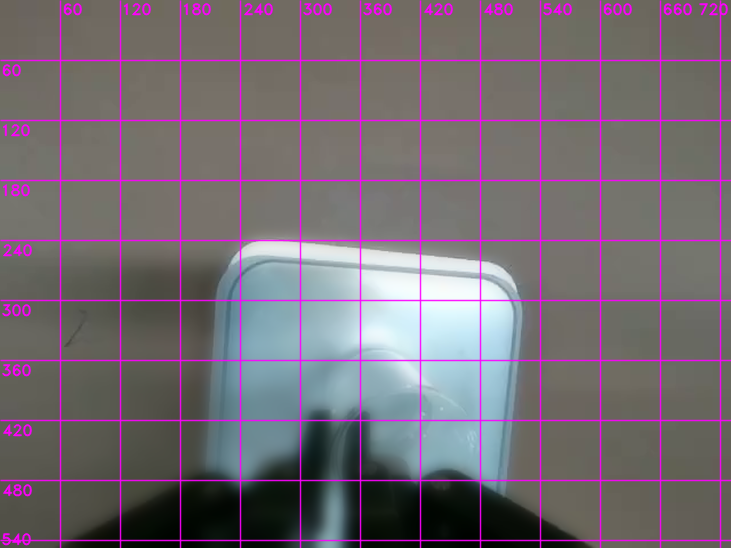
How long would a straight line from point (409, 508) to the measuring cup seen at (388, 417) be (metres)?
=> Straight line: 0.108 metres.
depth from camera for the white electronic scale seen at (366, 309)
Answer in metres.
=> The depth is 0.203 metres.
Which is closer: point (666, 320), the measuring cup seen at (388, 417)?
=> I'd say the measuring cup seen at (388, 417).
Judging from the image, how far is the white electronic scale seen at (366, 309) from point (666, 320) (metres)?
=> The distance is about 0.183 metres.
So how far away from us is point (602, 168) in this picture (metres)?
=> Approximately 0.247 metres.
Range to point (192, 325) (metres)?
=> 0.226 metres from the camera.
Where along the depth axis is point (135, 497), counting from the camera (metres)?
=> The depth is 0.226 metres.
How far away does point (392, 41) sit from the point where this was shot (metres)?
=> Looks like 0.231 metres.
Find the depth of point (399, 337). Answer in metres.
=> 0.204 metres or so.
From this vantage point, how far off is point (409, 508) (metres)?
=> The camera is 0.097 metres from point (409, 508).
